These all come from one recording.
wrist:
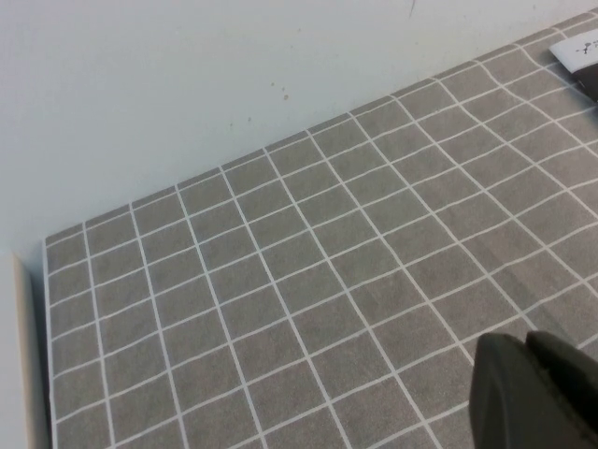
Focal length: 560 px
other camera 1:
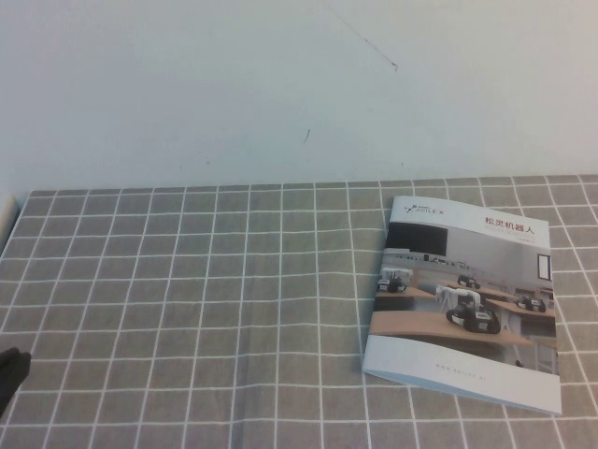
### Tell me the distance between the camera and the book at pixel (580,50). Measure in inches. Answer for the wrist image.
24.1 inches

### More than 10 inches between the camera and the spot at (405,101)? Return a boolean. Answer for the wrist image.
true

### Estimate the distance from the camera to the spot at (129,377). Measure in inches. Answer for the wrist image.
17.2 inches

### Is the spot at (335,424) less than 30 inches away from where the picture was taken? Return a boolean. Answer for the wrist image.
true

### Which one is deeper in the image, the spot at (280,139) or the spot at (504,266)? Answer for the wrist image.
the spot at (280,139)

